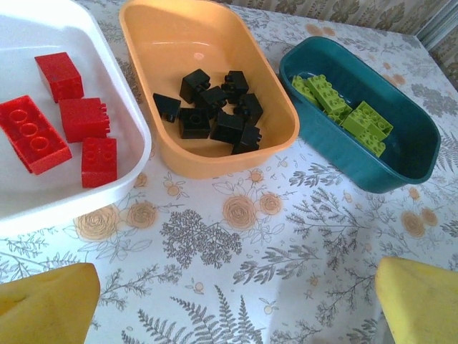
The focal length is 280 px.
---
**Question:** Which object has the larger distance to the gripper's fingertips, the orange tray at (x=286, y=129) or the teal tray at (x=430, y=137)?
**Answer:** The teal tray

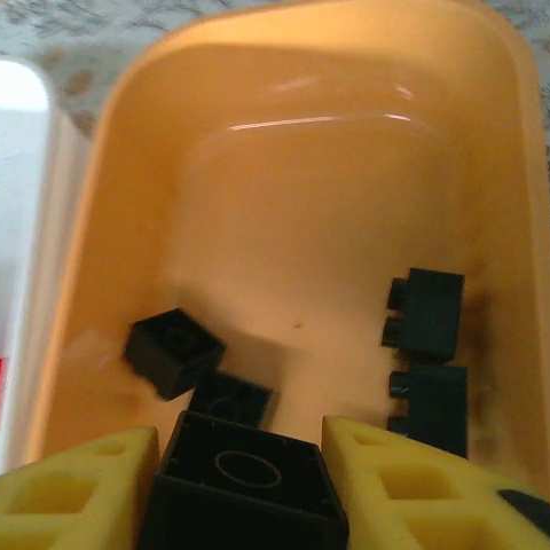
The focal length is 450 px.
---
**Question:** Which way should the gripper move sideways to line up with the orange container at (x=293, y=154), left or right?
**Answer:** Right

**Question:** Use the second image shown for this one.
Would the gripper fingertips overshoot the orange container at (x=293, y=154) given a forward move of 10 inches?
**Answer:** Yes

